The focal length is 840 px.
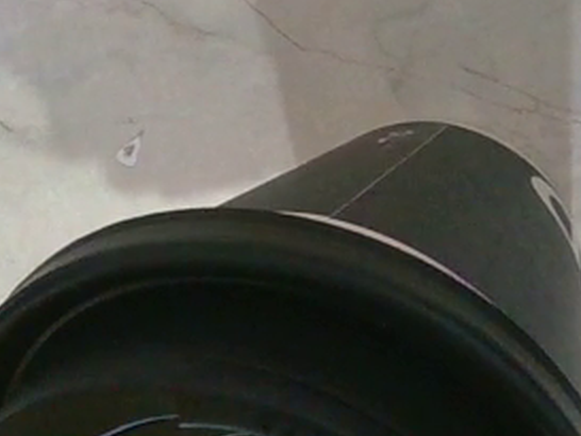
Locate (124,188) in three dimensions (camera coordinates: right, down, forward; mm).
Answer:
(-44, -8, 224)

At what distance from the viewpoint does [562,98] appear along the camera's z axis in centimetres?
17.8

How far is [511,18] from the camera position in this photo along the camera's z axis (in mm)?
177

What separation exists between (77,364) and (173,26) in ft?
0.445

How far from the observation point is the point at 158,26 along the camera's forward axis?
20.5 cm

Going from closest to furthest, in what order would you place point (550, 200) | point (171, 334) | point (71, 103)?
point (171, 334) < point (550, 200) < point (71, 103)

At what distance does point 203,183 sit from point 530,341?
0.456 feet

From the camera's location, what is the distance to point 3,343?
0.095m

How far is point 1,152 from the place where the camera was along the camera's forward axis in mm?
234

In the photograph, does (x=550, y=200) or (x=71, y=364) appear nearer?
(x=71, y=364)

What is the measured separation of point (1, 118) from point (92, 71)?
0.034 meters

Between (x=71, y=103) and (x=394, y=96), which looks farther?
(x=71, y=103)

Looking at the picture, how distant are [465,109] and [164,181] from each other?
7.9cm

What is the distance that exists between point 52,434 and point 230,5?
0.135 meters

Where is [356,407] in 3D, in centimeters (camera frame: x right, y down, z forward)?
(0.6, 1.7, 7.4)

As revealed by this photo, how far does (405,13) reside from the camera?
18.4cm

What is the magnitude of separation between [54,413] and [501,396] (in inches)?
1.75

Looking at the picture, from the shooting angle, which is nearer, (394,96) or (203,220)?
(203,220)

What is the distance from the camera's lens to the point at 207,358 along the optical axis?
0.251 feet

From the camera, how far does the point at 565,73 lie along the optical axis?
0.578ft

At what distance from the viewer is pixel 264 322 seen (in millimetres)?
81

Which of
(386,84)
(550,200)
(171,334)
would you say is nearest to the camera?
(171,334)

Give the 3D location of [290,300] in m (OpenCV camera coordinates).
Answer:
(0.000, 0.008, 0.084)
